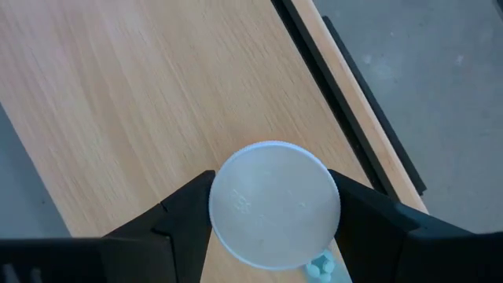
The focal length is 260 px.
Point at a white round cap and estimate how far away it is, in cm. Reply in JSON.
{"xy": [275, 201], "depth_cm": 8.5}
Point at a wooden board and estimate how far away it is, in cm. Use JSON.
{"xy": [149, 83], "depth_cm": 17.3}
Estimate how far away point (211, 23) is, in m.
0.172
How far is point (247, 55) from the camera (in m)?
0.172
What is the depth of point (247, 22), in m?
0.172
